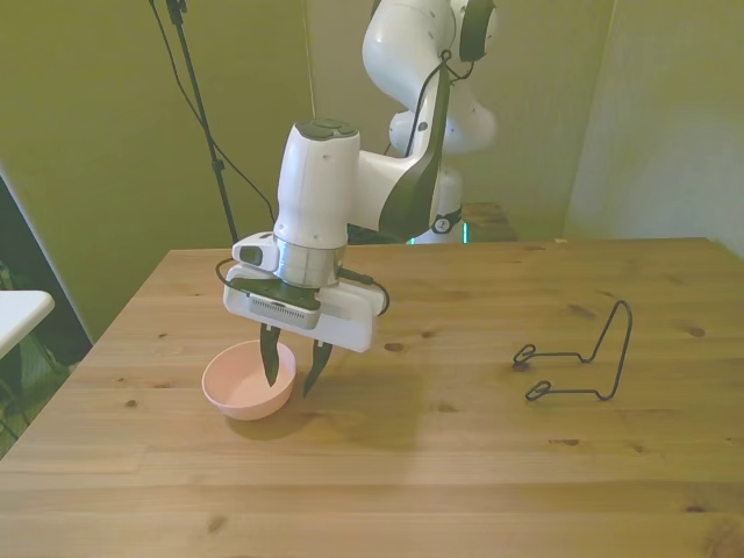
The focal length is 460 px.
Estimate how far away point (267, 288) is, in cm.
56.9
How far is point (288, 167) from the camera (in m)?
0.49
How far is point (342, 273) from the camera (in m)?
0.55
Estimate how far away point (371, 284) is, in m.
0.54
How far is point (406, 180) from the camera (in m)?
0.54
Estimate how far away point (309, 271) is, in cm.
51.8
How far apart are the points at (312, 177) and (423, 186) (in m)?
0.14
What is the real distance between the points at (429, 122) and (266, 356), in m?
0.37
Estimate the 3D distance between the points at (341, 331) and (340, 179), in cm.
18.3
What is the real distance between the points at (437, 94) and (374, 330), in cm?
31.8
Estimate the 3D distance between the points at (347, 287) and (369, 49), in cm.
34.2
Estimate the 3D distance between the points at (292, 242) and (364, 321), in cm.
12.4
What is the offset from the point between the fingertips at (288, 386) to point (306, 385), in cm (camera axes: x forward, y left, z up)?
-2.3, -2.7, 0.7
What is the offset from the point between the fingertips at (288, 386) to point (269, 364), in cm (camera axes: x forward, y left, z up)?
-1.7, 2.3, 3.3
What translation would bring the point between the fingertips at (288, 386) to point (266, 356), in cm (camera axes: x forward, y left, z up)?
-2.0, 2.6, 4.5
